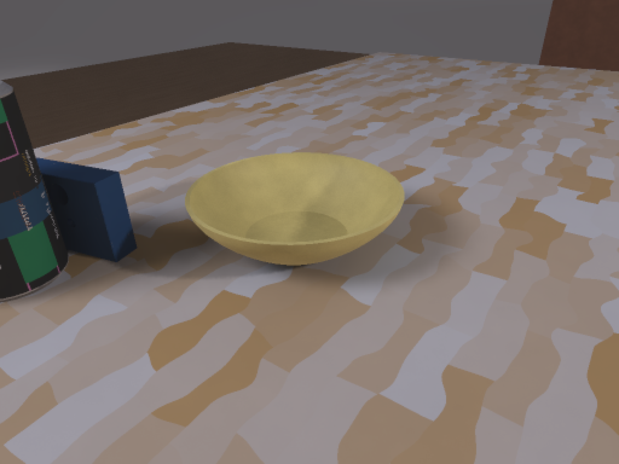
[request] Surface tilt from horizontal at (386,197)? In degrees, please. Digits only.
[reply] 53
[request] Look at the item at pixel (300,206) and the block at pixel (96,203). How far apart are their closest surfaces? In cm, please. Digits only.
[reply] 4.0
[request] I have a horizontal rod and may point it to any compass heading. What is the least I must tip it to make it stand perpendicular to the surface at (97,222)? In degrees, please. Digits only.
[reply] 0
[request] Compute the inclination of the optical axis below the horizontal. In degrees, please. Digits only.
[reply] 30
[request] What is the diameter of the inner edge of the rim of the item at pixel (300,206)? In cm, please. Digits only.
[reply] 14.7
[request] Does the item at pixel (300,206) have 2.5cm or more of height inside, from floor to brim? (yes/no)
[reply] yes
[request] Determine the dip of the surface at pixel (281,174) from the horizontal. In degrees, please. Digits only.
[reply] 49
